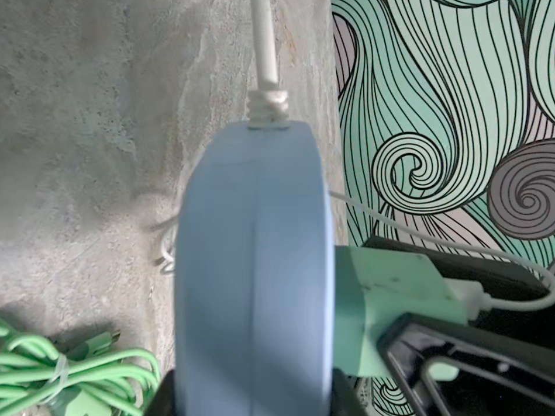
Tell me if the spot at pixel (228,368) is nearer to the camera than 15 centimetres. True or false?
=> true
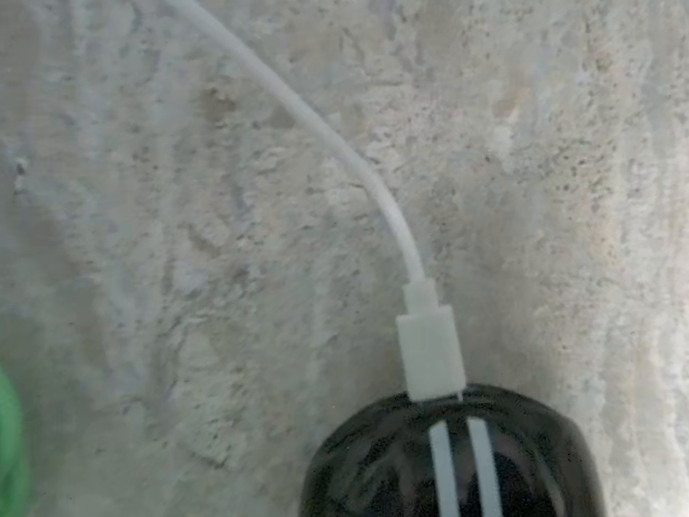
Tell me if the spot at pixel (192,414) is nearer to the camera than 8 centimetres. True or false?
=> false
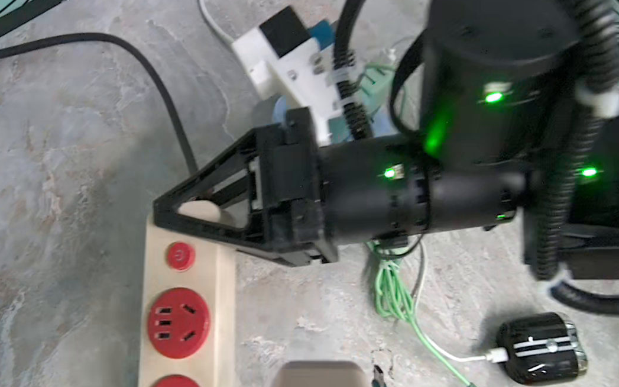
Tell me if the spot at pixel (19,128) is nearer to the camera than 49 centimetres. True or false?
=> true
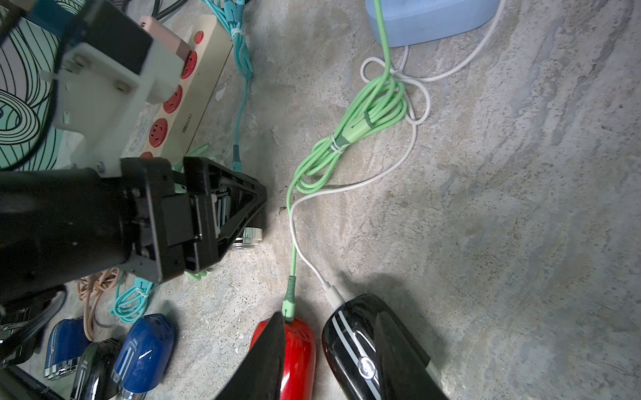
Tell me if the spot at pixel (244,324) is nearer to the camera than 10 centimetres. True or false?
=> false
